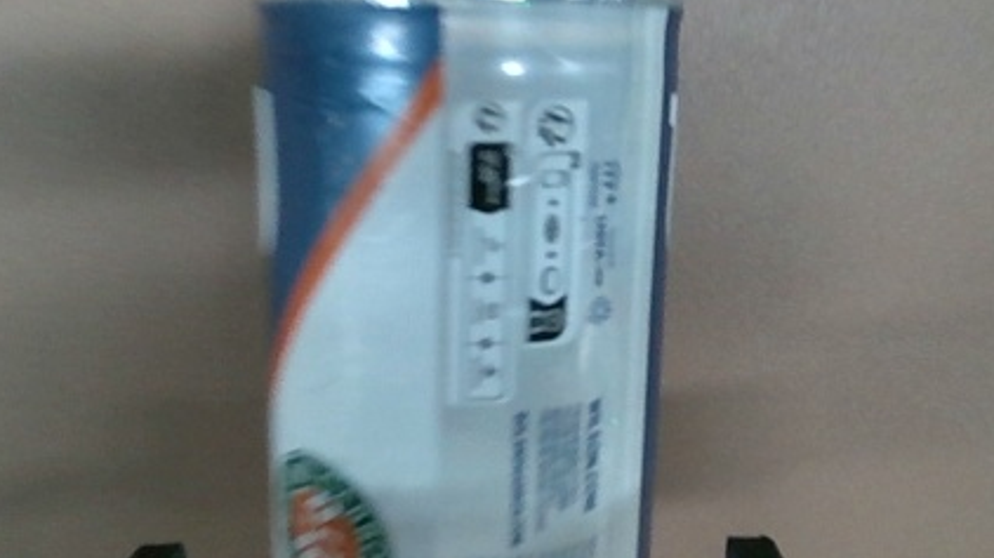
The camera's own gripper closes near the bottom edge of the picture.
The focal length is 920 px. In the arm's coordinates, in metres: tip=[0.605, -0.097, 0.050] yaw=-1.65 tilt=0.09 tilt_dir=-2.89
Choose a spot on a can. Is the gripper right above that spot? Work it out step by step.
Can: pixel (469, 102)
Spot straight below the gripper: (458, 556)
Gap right in the image ≈ 0.004 m
Gap up in the image ≈ 0.083 m
Image right, in the arm's axes = (cos(yaw), sin(yaw)) = (cos(-1.65), sin(-1.65)) = (-0.079, -0.997)
Image up, in the arm's axes = (-sin(yaw), cos(yaw)) = (0.997, -0.079)
Move = gap right × image right + gap up × image up = 0.004 × (-0.079, -0.997) + 0.083 × (0.997, -0.079) = (0.082, -0.011) m
Goal = tip + move = (0.605, -0.097) + (0.082, -0.011) = (0.687, -0.108) m
Length of the move = √(0.082² + (-0.011)²) = 0.083 m
Lined up (within 0.02 m)? 0.083 ≥ 0.02, so no
